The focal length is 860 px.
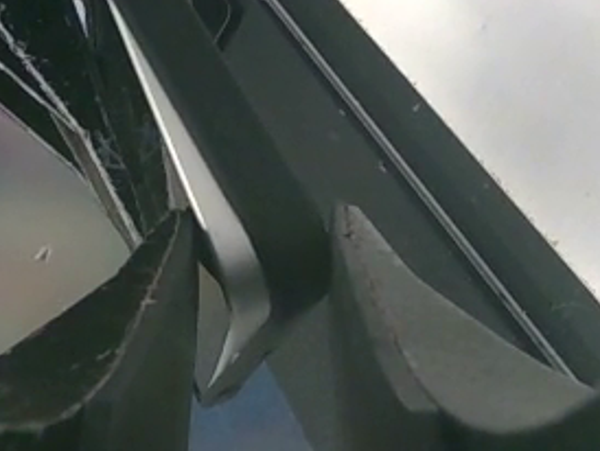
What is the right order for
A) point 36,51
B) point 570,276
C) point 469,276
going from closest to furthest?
point 36,51 < point 570,276 < point 469,276

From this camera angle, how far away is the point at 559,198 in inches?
13.75

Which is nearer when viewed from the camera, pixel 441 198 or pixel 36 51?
pixel 36 51

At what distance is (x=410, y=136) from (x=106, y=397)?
0.344 meters

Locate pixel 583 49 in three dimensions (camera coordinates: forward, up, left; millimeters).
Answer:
(340, 71, -114)

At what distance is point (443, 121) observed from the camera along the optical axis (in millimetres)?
391

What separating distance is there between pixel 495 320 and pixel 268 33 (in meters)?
0.207

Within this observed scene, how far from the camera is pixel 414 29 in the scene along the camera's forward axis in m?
0.402

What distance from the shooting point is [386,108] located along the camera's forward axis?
415 mm

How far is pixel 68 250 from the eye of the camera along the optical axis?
2.051ft

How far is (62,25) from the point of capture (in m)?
0.174

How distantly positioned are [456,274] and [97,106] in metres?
0.233

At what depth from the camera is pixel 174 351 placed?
0.108 m

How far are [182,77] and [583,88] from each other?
246mm

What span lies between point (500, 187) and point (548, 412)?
1.016 ft

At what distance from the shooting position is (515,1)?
362 mm

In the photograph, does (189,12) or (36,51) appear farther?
(36,51)

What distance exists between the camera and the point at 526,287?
360mm

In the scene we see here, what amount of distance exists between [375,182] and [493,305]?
84mm

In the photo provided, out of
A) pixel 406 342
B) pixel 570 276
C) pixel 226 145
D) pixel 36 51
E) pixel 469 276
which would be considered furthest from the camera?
pixel 469 276

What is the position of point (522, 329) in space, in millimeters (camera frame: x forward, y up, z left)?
(363, -42, -91)

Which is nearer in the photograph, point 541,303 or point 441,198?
point 541,303

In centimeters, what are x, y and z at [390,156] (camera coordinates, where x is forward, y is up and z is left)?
(41.2, 3.4, -4.3)
